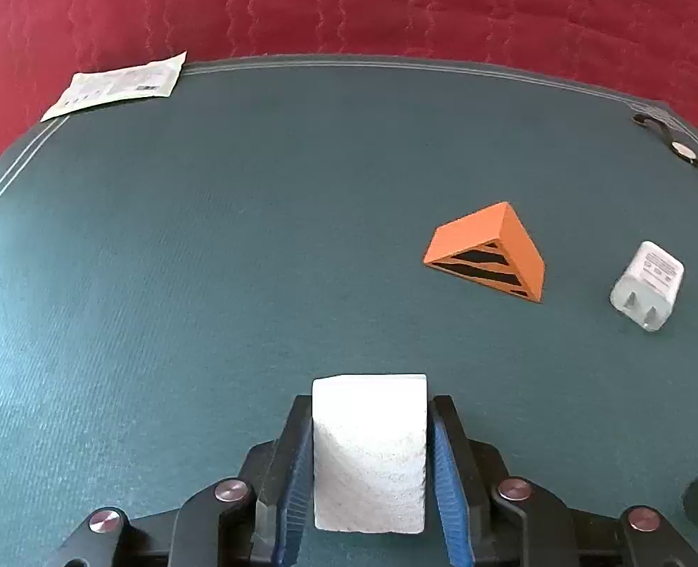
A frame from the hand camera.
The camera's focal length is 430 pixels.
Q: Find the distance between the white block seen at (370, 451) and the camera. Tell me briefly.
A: I'd estimate 10.4 cm.
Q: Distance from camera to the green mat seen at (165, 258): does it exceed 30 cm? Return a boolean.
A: false
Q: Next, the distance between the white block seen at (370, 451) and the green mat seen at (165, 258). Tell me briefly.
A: My estimate is 14.4 cm.
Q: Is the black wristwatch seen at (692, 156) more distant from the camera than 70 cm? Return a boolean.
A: false
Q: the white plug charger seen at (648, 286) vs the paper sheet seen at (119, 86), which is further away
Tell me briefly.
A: The more distant is the paper sheet.
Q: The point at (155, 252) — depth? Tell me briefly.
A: Maybe 20.0 cm.
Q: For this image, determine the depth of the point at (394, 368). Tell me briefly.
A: Maybe 15.8 cm.
